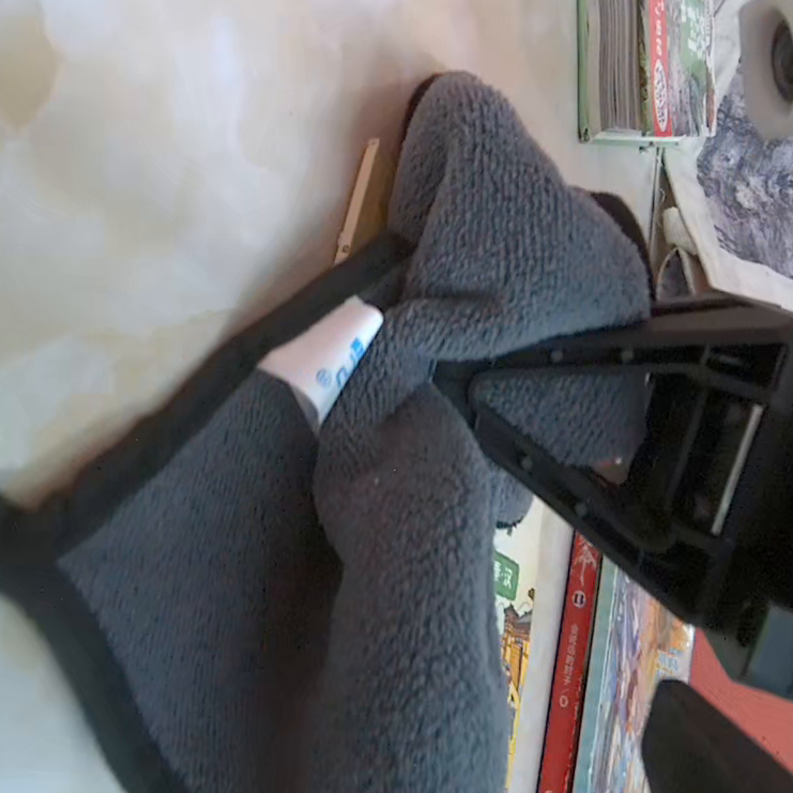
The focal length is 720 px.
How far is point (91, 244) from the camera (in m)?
0.130
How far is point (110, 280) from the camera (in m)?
0.133
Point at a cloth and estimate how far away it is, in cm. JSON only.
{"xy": [249, 581], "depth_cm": 15.5}
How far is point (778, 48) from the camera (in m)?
0.137
